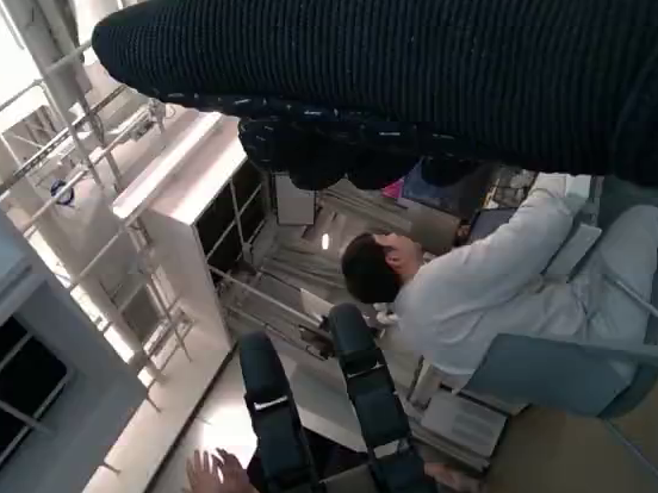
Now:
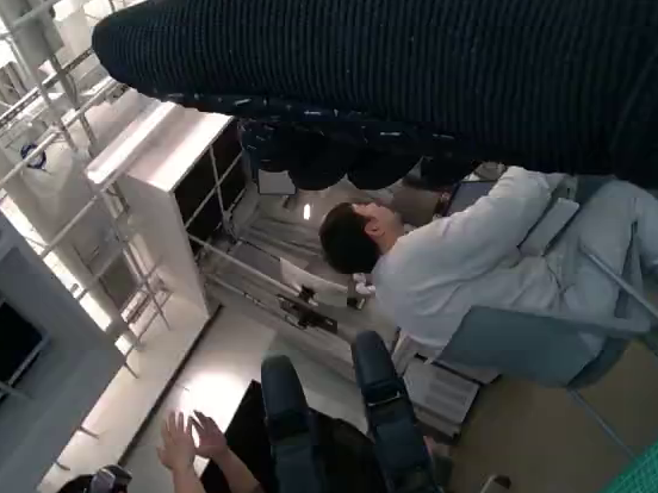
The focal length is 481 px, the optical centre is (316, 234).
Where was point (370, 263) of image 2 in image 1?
[391, 293]
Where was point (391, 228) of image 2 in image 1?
[412, 257]
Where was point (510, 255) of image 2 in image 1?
[534, 282]
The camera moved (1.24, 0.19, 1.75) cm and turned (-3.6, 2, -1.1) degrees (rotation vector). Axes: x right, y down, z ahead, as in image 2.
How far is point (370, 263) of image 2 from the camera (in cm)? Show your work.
Match in image 1: (391, 293)
Lens distortion: small
With the camera's turn undone = (391, 293) rotated by (3.6, -2, 1.1) degrees = (373, 264)
Parallax in x = 373 − 370 = 3 px, too small to triangulate
Estimated depth ≈ 116.9 cm
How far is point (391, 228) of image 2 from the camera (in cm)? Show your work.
Match in image 1: (412, 257)
Lens distortion: small
With the camera's turn undone = (412, 257) rotated by (3.6, -2, 1.1) degrees = (394, 228)
Parallax in x = 394 − 391 = 3 px, too small to triangulate
Estimated depth ≈ 113.3 cm
